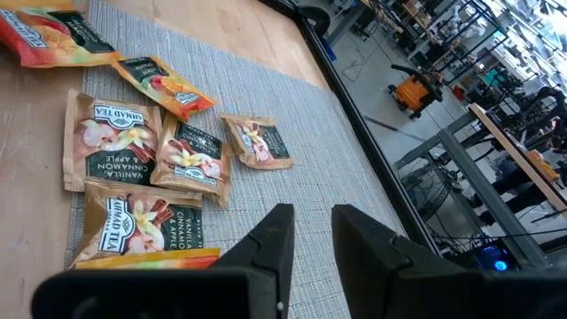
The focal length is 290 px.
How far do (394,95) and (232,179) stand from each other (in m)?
4.028

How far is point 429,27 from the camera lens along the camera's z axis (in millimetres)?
4287

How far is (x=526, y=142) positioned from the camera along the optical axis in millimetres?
2184

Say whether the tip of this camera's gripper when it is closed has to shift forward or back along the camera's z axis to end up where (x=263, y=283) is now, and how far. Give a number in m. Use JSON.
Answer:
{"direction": "back", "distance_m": 0.067}

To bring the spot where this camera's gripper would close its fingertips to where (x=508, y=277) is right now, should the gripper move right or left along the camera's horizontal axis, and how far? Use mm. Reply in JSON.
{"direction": "right", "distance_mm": 17}

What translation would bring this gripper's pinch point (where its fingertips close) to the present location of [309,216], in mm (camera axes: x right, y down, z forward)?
(14, 37, 176)

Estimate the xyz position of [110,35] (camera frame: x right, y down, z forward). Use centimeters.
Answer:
(-16.0, -11.5, 26.0)

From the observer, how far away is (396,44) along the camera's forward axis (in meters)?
4.571

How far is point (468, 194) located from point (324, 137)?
2.748 m

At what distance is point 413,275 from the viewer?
55mm

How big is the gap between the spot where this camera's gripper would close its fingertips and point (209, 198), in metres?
0.136

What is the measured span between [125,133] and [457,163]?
8.294 feet

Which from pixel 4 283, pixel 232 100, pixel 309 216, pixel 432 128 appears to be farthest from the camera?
pixel 432 128

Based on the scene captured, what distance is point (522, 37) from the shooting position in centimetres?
395.5

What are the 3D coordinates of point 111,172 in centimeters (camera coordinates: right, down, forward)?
(-11.3, 0.7, 18.4)

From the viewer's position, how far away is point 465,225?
8.059 feet

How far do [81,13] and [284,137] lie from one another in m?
0.224

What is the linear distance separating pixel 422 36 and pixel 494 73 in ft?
3.823

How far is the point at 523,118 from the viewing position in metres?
2.276

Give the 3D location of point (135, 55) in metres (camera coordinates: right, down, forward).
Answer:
(-0.140, -0.099, 0.266)

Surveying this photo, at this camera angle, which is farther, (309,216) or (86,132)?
(309,216)

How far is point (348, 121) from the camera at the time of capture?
47.2 cm

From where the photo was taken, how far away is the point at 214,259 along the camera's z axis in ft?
0.582

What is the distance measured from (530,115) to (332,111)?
2.632 meters

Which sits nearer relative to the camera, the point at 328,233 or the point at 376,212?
the point at 328,233

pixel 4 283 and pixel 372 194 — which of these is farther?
pixel 372 194

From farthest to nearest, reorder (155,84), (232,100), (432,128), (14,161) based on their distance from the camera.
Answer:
(432,128), (232,100), (155,84), (14,161)
